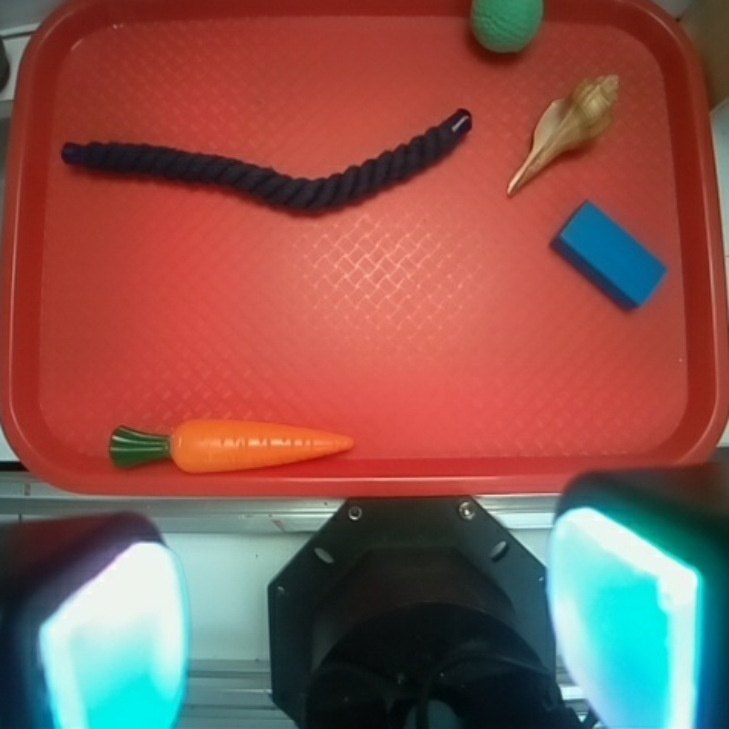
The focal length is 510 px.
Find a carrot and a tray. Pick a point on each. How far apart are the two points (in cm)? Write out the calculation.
Carrot: at (233, 444), depth ≈ 26.8 cm
Tray: at (368, 300), depth ≈ 29.0 cm
Gap across the image ≈ 10.7 cm
Depth gap = 29.0 - 26.8 = 2.2 cm
Distance = √(gap across the image² + depth gap²) = √(10.7² + 2.2²) = 10.9 cm
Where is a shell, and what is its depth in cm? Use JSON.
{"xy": [567, 132], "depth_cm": 27.6}
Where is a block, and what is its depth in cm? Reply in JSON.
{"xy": [608, 254], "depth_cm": 28.0}
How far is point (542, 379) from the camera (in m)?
0.29
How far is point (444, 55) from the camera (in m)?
0.30
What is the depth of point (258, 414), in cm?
28.5
